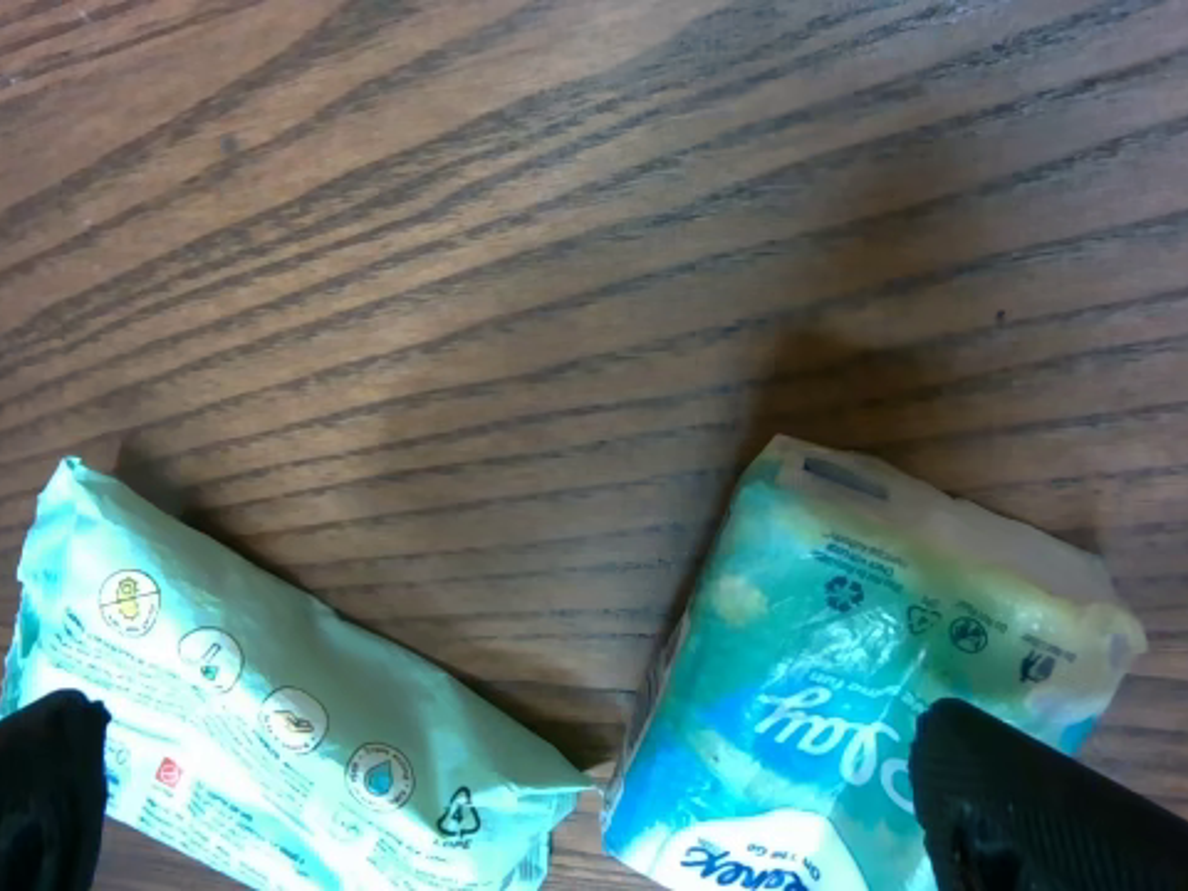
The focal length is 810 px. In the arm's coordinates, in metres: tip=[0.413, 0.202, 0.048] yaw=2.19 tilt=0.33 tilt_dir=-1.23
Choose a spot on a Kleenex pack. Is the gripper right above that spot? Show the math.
Kleenex pack: pixel (887, 602)
Spot straight below the gripper: (624, 543)
Offset right in the picture: about 0.040 m
Offset up in the picture: about 0.011 m (as if seen from straight overhead; perspective puts the point's pixel below the landing spot)
Picture right, in the arm's axes = (cos(yaw), sin(yaw)) = (cos(2.19), sin(2.19)) = (-0.580, 0.814)
Picture up, in the arm's axes = (-sin(yaw), cos(yaw)) = (-0.814, -0.580)
Move = offset right * picture right + offset up * picture up = 0.040 * (-0.580, 0.814) + 0.011 * (-0.814, -0.580) = (-0.032, 0.026) m
Goal = tip + move = (0.413, 0.202) + (-0.032, 0.026) = (0.381, 0.228) m
Length of the move = sqrt((-0.032)^2 + 0.026^2) = 0.041 m
Lined up (within 0.02 m)? 0.041 >= 0.02, so no
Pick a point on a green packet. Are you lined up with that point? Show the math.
Green packet: pixel (315, 763)
Spot straight below the gripper: (624, 543)
Offset right in the picture: about -0.050 m
Offset up in the picture: about -0.041 m
Picture right, in the arm's axes = (cos(yaw), sin(yaw)) = (cos(2.19), sin(2.19)) = (-0.580, 0.814)
Picture up, in the arm's axes = (-sin(yaw), cos(yaw)) = (-0.814, -0.580)
Move = offset right * picture right + offset up * picture up = -0.050 * (-0.580, 0.814) + (-0.041) * (-0.814, -0.580) = (0.062, -0.017) m
Goal = tip + move = (0.413, 0.202) + (0.062, -0.017) = (0.475, 0.185) m
Length of the move = sqrt(0.062^2 + (-0.017)^2) = 0.064 m
Lined up (within 0.02 m)? 0.064 >= 0.02, so no
